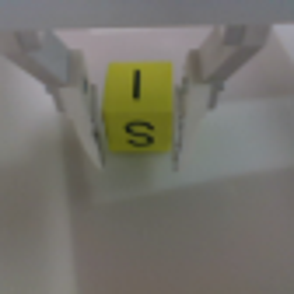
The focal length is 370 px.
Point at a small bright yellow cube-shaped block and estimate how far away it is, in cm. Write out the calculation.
Position in the image: (138, 117)
Edges: (136, 64), (136, 152)
Span in the image = 152 - 64 = 88 px
Real span ≈ 4.4 cm
Distance = focal length * real span / span in the image = 370 * 4.4 / 88 = 18.5 cm
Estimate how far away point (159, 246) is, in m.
0.17
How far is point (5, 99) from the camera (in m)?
0.21
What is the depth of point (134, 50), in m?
0.24
